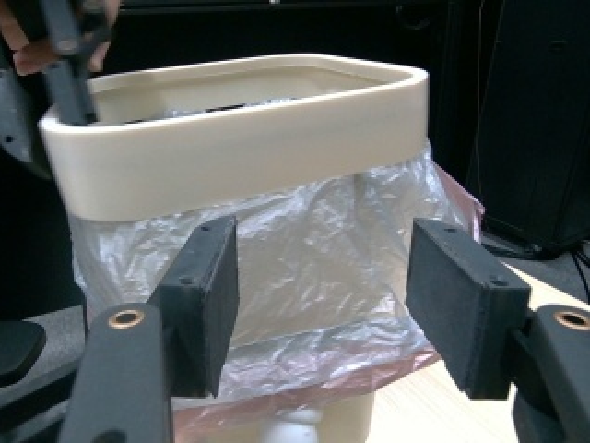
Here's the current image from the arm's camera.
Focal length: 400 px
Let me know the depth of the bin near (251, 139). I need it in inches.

The bin near (251, 139) sits about 5.7 in away.

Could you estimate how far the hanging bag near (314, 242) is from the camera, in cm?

That's 16.9 cm.

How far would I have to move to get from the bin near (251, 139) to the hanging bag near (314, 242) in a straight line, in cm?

Around 5.2 cm.

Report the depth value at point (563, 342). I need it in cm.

About 6.1 cm.

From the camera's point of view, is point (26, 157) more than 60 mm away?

Yes.

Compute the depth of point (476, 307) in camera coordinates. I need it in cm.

The camera is 7.3 cm from point (476, 307).

